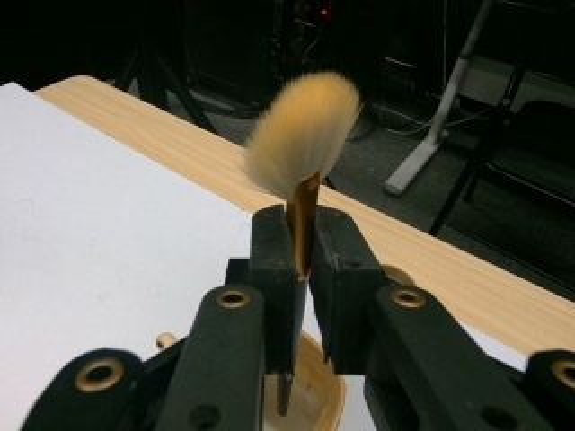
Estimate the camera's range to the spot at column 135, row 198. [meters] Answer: 0.369 m
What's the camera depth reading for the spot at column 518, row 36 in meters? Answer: 1.236 m
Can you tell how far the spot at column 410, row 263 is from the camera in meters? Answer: 0.366 m
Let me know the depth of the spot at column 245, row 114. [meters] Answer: 1.657 m
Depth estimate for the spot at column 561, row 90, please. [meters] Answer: 1.148 m
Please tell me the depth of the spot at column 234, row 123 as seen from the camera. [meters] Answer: 1.696 m
